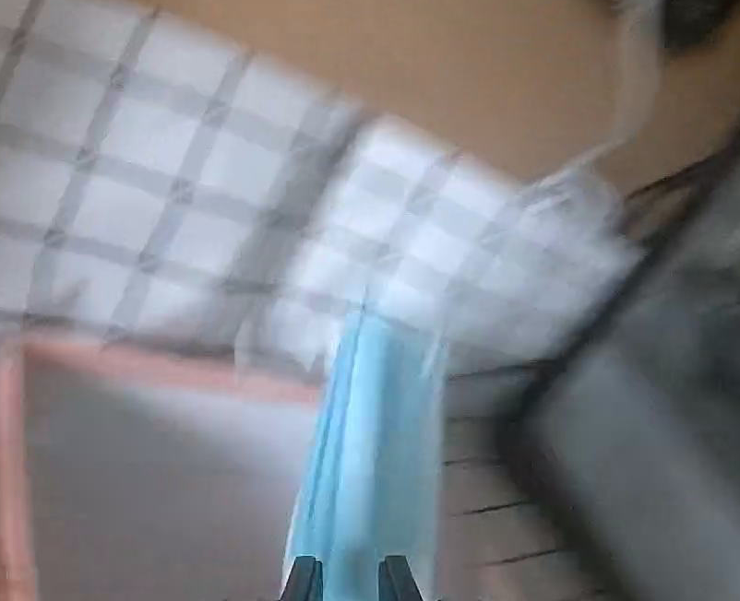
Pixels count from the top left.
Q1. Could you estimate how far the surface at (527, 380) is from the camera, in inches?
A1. Approximately 18.2 in.

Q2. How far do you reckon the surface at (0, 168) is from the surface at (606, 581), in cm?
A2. About 39.9 cm, straight-line.

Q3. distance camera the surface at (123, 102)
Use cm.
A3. It's about 27.1 cm away.

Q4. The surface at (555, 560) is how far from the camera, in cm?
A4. I'd estimate 41.8 cm.

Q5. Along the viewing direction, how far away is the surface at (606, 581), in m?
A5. 0.390 m or so.

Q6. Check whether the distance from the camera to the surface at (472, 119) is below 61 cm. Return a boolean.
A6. True

